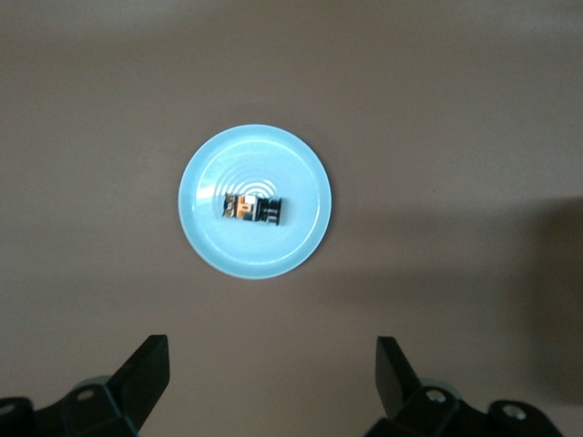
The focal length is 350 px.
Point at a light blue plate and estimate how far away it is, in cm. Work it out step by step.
Position in the image: (255, 259)
Opposite edges: (178, 202), (332, 202)
Span in pixels = 332 - 178 = 154 px
Physical span: about 18.8 cm
Distance = focal length * physical span / span in pixels = 350 * 18.8 / 154 = 42.7 cm
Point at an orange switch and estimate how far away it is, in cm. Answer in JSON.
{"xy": [252, 210], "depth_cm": 40.7}
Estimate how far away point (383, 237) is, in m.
0.437
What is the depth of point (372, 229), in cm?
43.7
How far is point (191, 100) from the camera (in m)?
0.441
